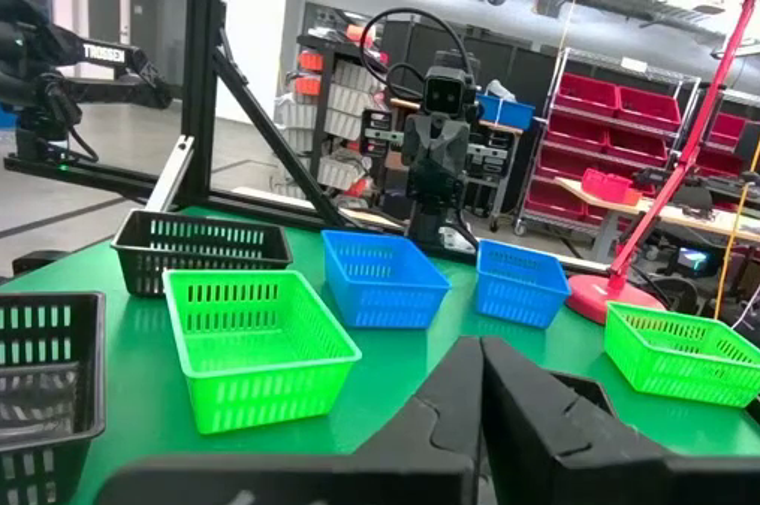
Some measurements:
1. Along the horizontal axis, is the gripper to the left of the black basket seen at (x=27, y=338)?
no
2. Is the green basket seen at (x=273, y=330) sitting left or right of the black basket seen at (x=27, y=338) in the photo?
right
